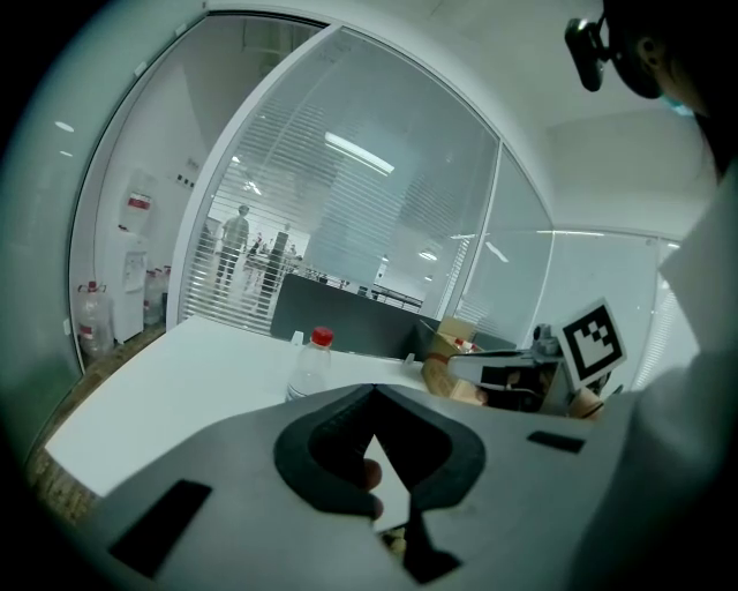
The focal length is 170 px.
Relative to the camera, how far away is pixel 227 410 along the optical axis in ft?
0.798

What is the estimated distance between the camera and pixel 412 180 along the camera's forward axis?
70.2cm

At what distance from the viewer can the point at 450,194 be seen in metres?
0.787

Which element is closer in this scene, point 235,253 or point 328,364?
point 328,364

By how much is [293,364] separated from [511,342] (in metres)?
1.703

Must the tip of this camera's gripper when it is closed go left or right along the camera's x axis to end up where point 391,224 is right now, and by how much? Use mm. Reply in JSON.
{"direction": "right", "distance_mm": 80}

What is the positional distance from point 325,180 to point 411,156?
421 mm

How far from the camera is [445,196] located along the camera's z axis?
0.780 m

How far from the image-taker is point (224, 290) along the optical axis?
0.522 metres

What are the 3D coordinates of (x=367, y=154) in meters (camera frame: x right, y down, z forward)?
(-0.017, -0.594, 0.607)

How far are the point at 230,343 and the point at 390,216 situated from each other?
0.766 meters

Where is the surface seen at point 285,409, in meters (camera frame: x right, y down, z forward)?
(-0.039, 0.052, 0.067)

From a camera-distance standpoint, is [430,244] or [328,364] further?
[430,244]

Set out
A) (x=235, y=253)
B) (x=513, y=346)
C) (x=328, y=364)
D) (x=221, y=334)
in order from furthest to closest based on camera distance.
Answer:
(x=513, y=346), (x=235, y=253), (x=221, y=334), (x=328, y=364)

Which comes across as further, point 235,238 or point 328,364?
point 235,238

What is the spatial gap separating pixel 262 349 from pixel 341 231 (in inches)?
20.30

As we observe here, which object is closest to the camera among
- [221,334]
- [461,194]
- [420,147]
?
[221,334]

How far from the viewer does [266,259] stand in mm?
570

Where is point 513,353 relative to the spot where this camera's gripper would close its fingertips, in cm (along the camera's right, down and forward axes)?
(17.1, 1.9, 6.7)

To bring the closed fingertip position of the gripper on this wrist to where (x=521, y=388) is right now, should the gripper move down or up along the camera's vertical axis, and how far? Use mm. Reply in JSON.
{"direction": "down", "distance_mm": 47}

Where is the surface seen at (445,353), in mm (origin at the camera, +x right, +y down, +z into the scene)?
(276, 214, 600)

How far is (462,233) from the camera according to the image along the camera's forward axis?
0.867 m

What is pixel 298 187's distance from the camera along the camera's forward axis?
55.7 cm

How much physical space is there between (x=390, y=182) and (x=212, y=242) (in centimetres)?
74.1

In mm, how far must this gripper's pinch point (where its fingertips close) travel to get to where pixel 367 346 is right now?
646

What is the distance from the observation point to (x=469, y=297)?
95.7 centimetres

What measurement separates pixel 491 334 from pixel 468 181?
3.458 feet
